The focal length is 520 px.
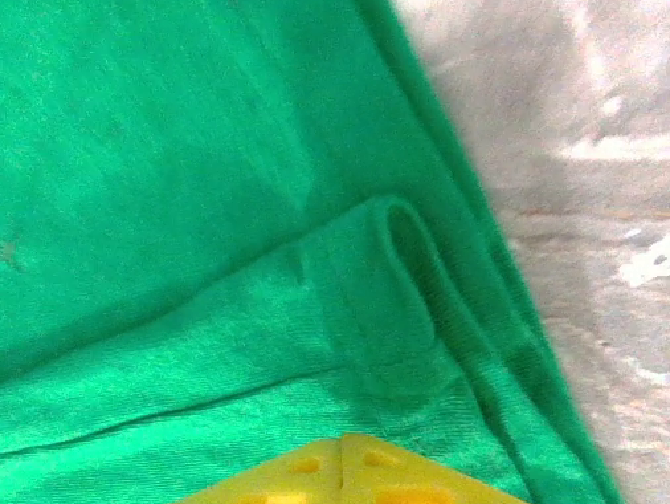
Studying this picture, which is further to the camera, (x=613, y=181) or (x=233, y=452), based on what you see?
(x=233, y=452)

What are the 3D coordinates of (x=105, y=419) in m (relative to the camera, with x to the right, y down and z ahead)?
(-0.050, 0.037, 0.111)

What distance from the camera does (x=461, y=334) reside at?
0.088 m

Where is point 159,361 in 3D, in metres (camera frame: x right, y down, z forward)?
(-0.035, 0.022, 0.102)

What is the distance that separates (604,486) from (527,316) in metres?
0.038

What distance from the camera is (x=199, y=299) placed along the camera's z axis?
0.097m

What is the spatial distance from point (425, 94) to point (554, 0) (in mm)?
20

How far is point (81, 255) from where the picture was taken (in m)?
0.102

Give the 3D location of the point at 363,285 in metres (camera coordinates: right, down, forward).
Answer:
(0.005, 0.006, 0.088)

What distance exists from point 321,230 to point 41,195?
0.180 feet

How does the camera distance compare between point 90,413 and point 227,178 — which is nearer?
point 227,178

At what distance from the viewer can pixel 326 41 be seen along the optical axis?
0.252 feet

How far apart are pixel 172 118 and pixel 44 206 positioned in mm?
34

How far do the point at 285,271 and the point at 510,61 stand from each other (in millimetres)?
48

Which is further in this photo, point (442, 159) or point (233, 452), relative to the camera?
point (233, 452)

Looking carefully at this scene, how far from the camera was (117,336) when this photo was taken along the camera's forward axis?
105 mm

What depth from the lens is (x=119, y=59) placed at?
0.084 meters

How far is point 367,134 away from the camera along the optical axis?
81mm

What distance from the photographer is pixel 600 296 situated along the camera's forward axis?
8.2 centimetres

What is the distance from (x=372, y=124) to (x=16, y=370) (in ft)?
0.320

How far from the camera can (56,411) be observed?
0.113 meters
